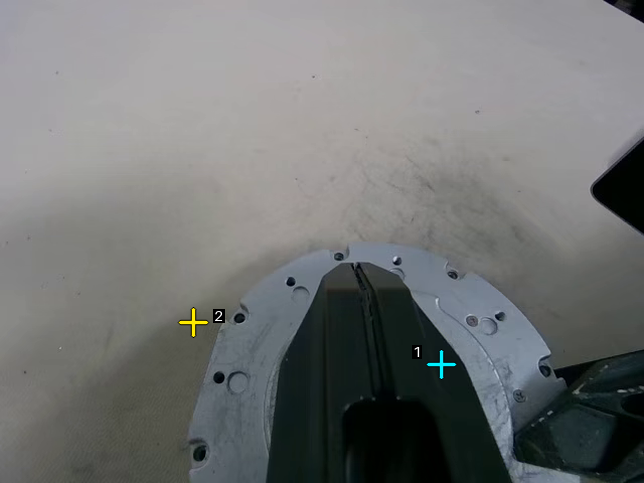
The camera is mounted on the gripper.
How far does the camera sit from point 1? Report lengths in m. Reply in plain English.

0.063 m or so.

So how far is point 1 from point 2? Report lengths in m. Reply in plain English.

Roughly 0.088 m in a straight line.

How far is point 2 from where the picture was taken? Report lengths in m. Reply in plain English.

That's 0.128 m.

